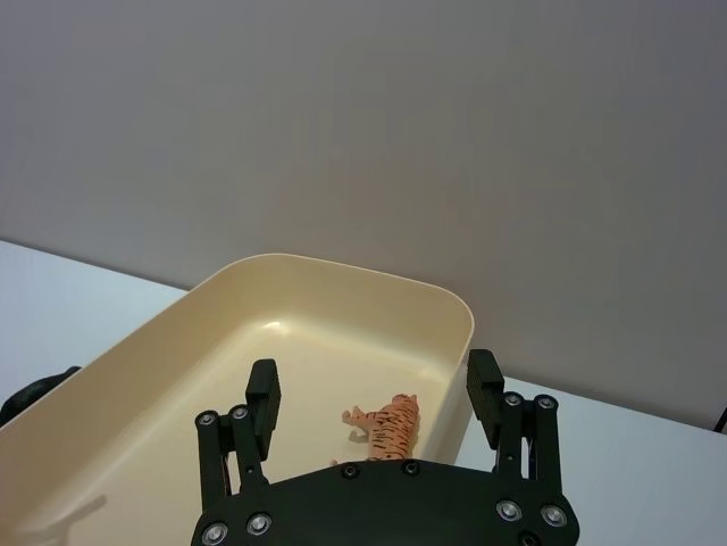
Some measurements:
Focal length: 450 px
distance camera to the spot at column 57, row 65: 43.0 cm
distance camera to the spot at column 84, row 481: 32.4 cm
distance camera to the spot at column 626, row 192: 27.5 cm
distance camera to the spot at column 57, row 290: 55.0 cm
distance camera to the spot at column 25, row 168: 55.0 cm
